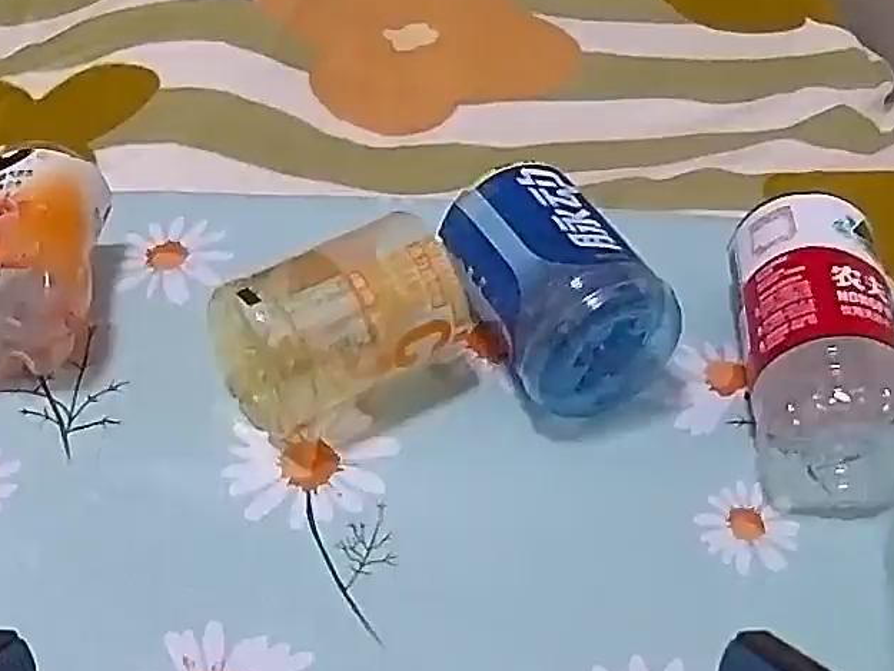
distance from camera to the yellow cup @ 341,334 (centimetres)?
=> 36.0 cm
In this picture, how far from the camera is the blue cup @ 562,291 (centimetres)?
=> 36.6 cm
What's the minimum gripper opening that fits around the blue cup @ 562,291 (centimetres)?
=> 6.0 cm
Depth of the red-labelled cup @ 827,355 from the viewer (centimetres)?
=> 35.0 cm
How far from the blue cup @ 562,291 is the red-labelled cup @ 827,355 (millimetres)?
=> 97 mm
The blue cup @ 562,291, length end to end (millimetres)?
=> 101 mm
